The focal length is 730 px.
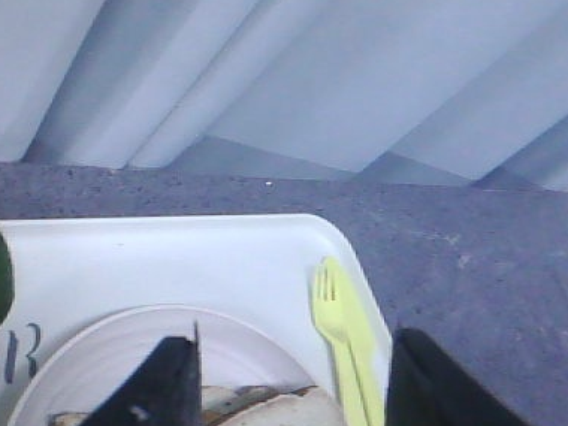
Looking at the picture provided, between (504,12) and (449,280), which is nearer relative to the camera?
(504,12)

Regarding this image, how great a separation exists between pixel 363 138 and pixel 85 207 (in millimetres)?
245

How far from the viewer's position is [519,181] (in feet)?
2.482

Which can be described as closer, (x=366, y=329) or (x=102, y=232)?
(x=102, y=232)

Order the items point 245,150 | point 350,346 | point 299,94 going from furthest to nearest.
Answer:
point 245,150, point 299,94, point 350,346

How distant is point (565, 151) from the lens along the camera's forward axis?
737 millimetres

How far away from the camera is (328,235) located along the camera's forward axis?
525mm

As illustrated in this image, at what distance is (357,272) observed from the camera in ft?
1.702

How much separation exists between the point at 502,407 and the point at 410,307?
0.472 m

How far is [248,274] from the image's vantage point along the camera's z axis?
1.553 feet

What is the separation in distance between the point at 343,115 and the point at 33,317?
0.278 metres

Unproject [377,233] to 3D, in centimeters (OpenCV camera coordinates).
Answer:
(7.4, 1.7, 57.9)

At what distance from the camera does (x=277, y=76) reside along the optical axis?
503 mm

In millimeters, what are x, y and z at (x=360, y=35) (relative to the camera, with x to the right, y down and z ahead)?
(51, -118, 486)

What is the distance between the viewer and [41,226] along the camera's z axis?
398 mm

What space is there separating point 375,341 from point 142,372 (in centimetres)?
41.4

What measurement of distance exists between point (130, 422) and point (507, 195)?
0.684 m

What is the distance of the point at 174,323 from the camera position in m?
0.414

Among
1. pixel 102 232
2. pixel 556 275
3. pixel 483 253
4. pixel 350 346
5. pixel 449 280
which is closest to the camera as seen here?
pixel 102 232

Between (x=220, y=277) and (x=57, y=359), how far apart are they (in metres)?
0.133

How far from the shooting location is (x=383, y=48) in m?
0.501

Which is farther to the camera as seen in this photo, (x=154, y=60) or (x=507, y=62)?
(x=507, y=62)

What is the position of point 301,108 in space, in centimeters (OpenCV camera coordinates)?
(1.3, -7.7, 53.6)
